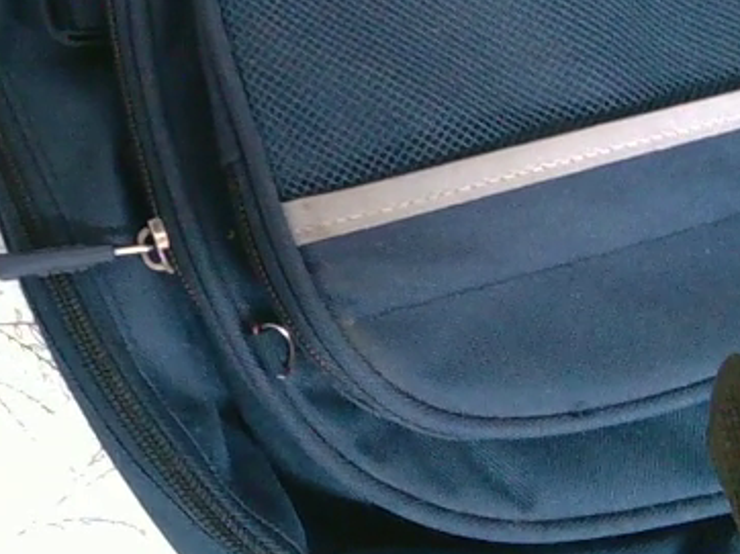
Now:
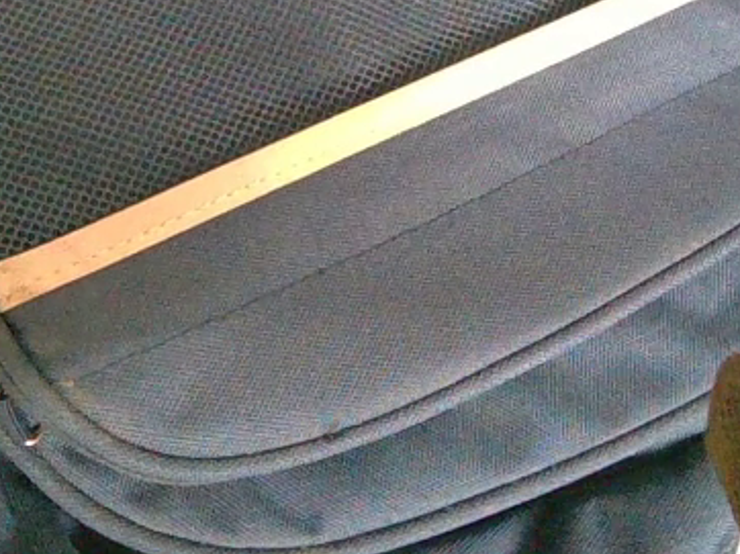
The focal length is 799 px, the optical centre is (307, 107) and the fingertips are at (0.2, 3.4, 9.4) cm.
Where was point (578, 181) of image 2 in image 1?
out of view
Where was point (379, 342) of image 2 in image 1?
[622, 336]
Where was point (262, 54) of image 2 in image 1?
[531, 59]
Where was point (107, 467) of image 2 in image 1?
[363, 408]
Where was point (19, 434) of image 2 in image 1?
[273, 366]
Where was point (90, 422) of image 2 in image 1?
[365, 361]
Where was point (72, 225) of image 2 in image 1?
[360, 180]
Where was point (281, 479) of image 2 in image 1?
[504, 452]
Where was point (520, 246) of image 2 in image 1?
out of view
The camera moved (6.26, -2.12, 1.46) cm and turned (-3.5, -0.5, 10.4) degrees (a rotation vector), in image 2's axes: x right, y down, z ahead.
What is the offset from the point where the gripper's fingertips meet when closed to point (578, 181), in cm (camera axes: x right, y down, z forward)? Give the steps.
Match in image 1: out of view, so can't triangulate
Depth ≈ 17.8 cm
Right of the camera = (x − centre x) × depth / focal length = (578 − 307) × 17.8 / 799 = 6.0 cm
Down from the camera = (y − centre y) × depth / focal length = (181 − 107) × 17.8 / 799 = 1.6 cm
Offset = (right, down, depth) − fingertips = (6.0, 1.6, 17.8) − (0.2, 3.4, 9.4) = (5.8, -1.8, 8.4) cm
Between the fingers? no
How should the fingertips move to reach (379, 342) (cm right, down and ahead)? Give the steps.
Match in image 1: (622, 336)
Lens distortion: small
Corrected for the turn = (622, 336) rotated by (3.5, 0.5, -10.4) degrees = (657, 225)
Shift in x = 657 − 379 = 278 px
Pixels from centre = 657 − 307 = 350 px
Depth = (focal length × move right − pixels from centre × move ahead) / shift = (799 × 6.26 − 350 × 1.46) / 278 = (5001.74 − 511) / 278 = 4490.74 / 278 = 16.2 cm
Right of the camera = (x − centre x) × depth / focal length = (379 − 307) × 16.2 / 799 = 1.5 cm
Down from the camera = (y − centre y) × depth / focal length = (342 − 107) × 16.2 / 799 = 4.8 cm
Offset = (right, down, depth) − fingertips = (1.5, 4.8, 16.2) − (0.2, 3.4, 9.4) = (1.3, 1.4, 6.8) cm
Between the fingers? no
